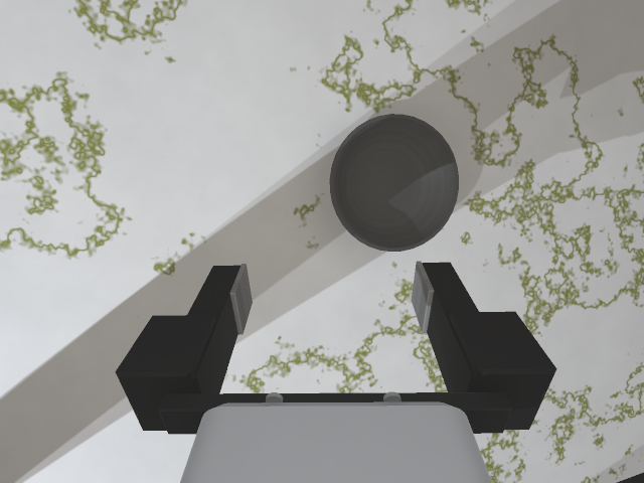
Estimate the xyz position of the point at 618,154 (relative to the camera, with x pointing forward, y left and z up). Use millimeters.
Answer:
(329, -288, 85)

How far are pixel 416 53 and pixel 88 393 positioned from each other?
1.266ft

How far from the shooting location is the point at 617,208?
0.335 meters

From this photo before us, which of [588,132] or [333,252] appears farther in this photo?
[588,132]

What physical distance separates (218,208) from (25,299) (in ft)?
0.517

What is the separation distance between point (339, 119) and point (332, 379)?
226mm

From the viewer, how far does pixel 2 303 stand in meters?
0.253

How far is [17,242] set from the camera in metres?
0.250

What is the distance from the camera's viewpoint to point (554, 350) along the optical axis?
0.340 metres

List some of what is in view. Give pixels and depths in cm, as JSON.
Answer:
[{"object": "bowl", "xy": [393, 182], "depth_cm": 29.0}]

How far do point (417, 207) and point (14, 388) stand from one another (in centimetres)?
35.0

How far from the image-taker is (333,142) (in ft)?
0.925

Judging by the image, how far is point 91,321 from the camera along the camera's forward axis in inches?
10.40

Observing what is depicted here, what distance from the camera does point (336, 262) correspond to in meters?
0.293

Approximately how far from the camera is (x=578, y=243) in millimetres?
332

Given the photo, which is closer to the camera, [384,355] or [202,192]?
[202,192]

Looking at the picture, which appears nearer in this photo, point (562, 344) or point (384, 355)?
point (384, 355)

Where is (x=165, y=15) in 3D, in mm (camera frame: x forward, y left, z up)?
(252, 116, 168)
